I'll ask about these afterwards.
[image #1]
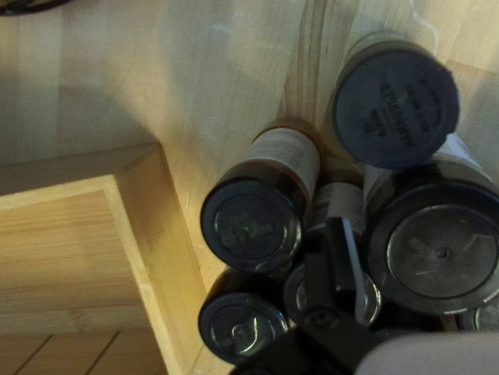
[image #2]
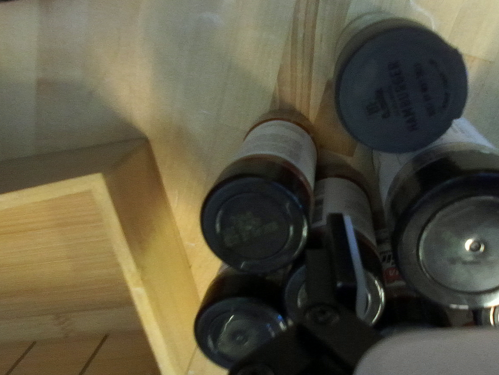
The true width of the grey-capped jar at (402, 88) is 41 mm.
